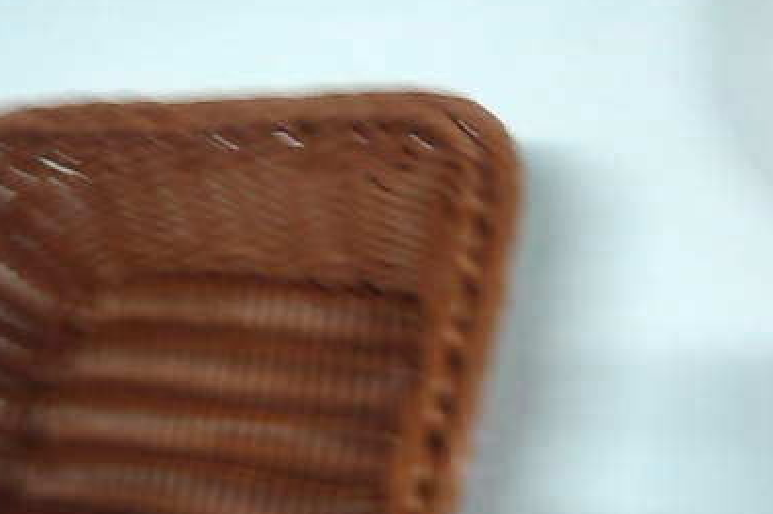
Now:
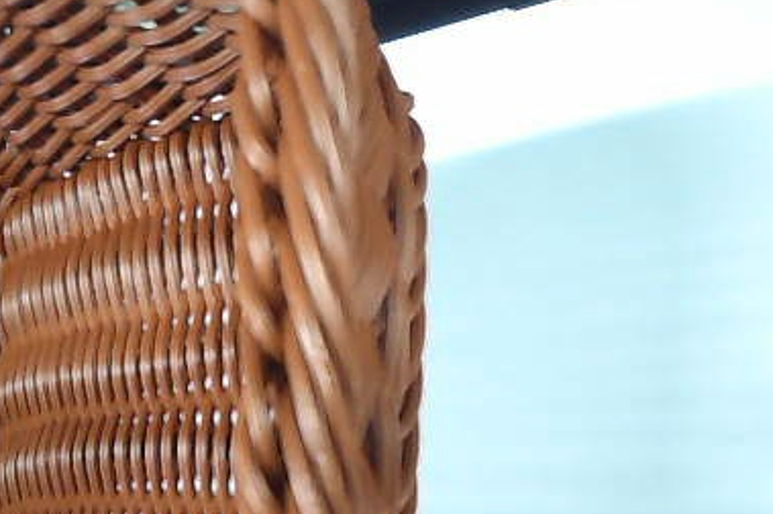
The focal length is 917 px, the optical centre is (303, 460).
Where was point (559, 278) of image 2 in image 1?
[273, 61]
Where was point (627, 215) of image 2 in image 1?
[336, 7]
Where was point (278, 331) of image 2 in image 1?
moved
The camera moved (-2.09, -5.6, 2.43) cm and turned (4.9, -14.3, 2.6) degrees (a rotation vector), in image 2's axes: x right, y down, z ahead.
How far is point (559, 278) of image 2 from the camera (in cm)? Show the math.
Same point in image 1: (273, 61)
Lens distortion: small
Without the rotation = (273, 61) rotated by (-4.9, 14.3, -2.6) degrees = (486, 141)
Shift in y = 141 - 278 = -137 px
Pixels from centre = 141 - 460 = -319 px
Depth = (focal length * move down - pixels from centre * move ahead) / shift = (917 * (-5.6) - (-319) * 2.43) / (-137) = (-5135.2 - (-775.17)) / (-137) = -4360.03 / (-137) = 31.8 cm
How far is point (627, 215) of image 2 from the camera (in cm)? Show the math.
Same point in image 1: (336, 7)
Lens distortion: small
Without the rotation = (336, 7) rotated by (-4.9, 14.3, -2.6) degrees = (547, 80)
Shift in y = 80 - 215 = -135 px
Pixels from centre = 80 - 460 = -380 px
Depth = (focal length * move down - pixels from centre * move ahead) / shift = (917 * (-5.6) - (-380) * 2.43) / (-135) = (-5135.2 - (-923.4)) / (-135) = -4211.8 / (-135) = 31.2 cm
